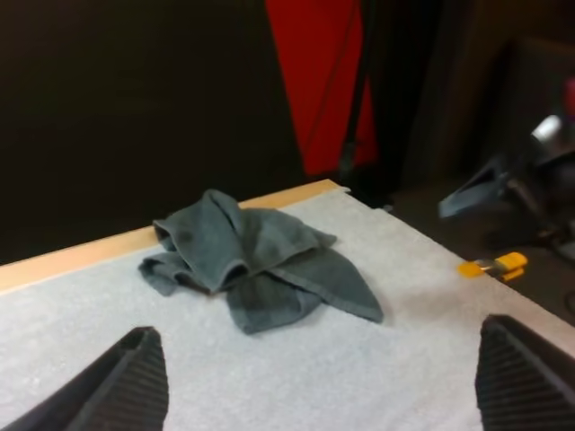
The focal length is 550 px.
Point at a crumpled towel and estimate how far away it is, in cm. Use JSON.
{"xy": [256, 264], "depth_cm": 69.6}
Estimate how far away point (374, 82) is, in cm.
160.8
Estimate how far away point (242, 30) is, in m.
1.346
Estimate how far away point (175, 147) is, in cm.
136.6
